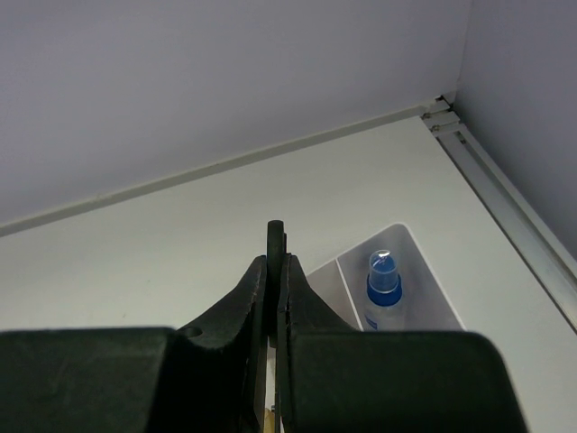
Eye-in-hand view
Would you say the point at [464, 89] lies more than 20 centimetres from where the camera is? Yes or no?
Yes.
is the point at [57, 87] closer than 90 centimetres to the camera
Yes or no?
Yes.
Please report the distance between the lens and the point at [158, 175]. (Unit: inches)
21.0 inches.
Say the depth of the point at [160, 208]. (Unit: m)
0.475 metres.
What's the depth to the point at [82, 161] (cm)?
49.0 centimetres.
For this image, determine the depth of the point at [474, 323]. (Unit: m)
0.309 metres.
